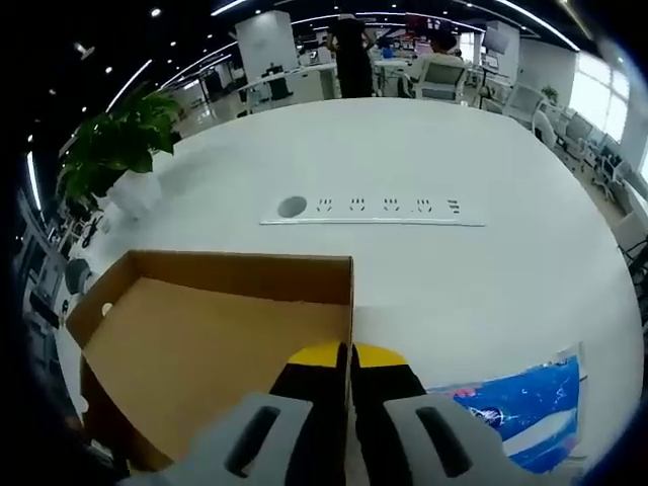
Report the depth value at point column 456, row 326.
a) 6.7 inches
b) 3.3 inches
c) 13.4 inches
a) 6.7 inches
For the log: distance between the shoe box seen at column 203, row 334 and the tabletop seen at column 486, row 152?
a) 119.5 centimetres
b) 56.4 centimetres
b) 56.4 centimetres
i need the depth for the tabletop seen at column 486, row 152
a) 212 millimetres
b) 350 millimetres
b) 350 millimetres
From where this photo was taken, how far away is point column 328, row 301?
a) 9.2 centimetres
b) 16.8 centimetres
b) 16.8 centimetres
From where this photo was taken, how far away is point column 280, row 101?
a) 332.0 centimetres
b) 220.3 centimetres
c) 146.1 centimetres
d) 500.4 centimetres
a) 332.0 centimetres
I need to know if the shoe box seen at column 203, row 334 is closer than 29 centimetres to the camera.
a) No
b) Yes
b) Yes
